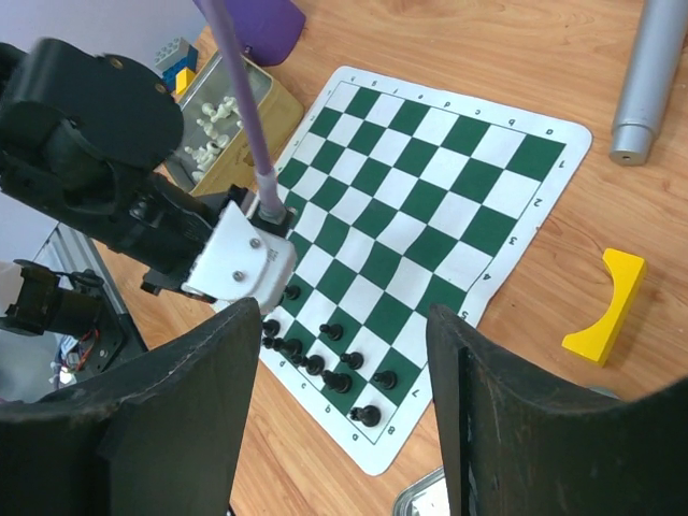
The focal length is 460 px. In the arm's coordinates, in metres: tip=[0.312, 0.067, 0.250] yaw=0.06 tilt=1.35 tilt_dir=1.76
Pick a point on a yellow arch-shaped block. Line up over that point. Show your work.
Yellow arch-shaped block: pixel (590, 343)
Where the gripper would land: (514, 399)
Offset right in the image ≈ 0.059 m
Offset up in the image ≈ 0.028 m
Image right, in the arm's axes = (cos(yaw), sin(yaw)) = (cos(0.06), sin(0.06)) = (0.998, 0.060)
Image up, in the arm's axes = (-sin(yaw), cos(yaw)) = (-0.060, 0.998)
Move = offset right × image right + offset up × image up = 0.059 × (0.998, 0.060) + 0.028 × (-0.060, 0.998) = (0.057, 0.031) m
Target = tip + move = (0.312, 0.067) + (0.057, 0.031) = (0.369, 0.098) m
Distance to move = √(0.057² + 0.031²) = 0.065 m
Already lined up (within 0.02 m)? 0.065 ≥ 0.02, so no
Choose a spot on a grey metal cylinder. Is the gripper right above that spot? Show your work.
Grey metal cylinder: pixel (660, 29)
Where the gripper would land: (514, 399)
Offset right in the image ≈ 0.152 m
Offset up in the image ≈ 0.247 m
Image right, in the arm's axes = (cos(yaw), sin(yaw)) = (cos(0.06), sin(0.06)) = (0.998, 0.060)
Image up, in the arm's axes = (-sin(yaw), cos(yaw)) = (-0.060, 0.998)
Move = offset right × image right + offset up × image up = 0.152 × (0.998, 0.060) + 0.247 × (-0.060, 0.998) = (0.137, 0.256) m
Target = tip + move = (0.312, 0.067) + (0.137, 0.256) = (0.449, 0.323) m
Distance to move = √(0.137² + 0.256²) = 0.290 m
Lined up (within 0.02 m)? 0.290 ≥ 0.02, so no
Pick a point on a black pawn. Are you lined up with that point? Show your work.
Black pawn: pixel (366, 414)
Where the gripper would land: (514, 399)
Offset right in the image ≈ -0.120 m
Offset up in the image ≈ -0.005 m
Image right, in the arm's axes = (cos(yaw), sin(yaw)) = (cos(0.06), sin(0.06)) = (0.998, 0.060)
Image up, in the arm's axes = (-sin(yaw), cos(yaw)) = (-0.060, 0.998)
Move = offset right × image right + offset up × image up = -0.120 × (0.998, 0.060) + (-0.005) × (-0.060, 0.998) = (-0.119, -0.012) m
Target = tip + move = (0.312, 0.067) + (-0.119, -0.012) = (0.193, 0.055) m
Distance to move = √((-0.119)² + (-0.012)²) = 0.120 m
Lined up (within 0.02 m)? 0.120 ≥ 0.02, so no
